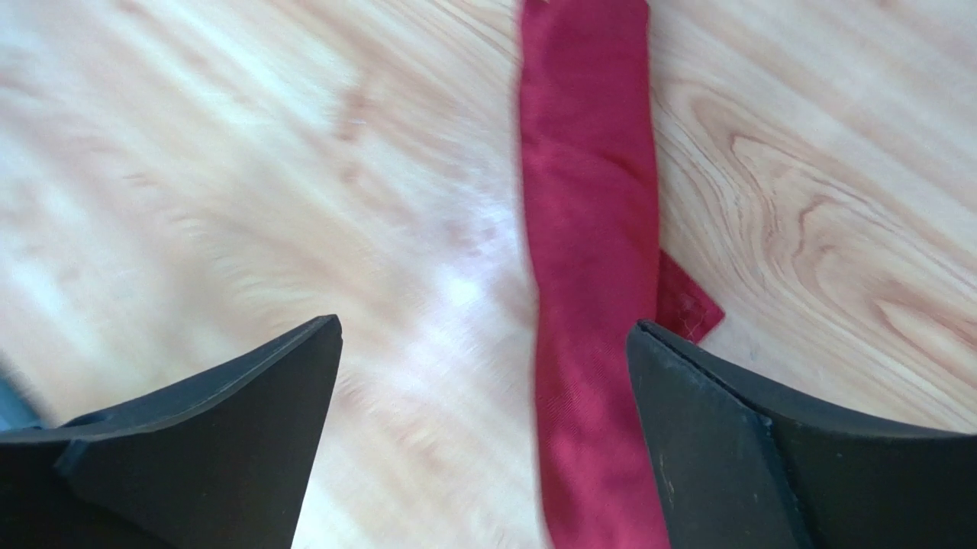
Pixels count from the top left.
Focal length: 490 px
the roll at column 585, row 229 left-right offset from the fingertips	right: 4.4 centimeters
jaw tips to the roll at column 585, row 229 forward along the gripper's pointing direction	6.6 centimeters
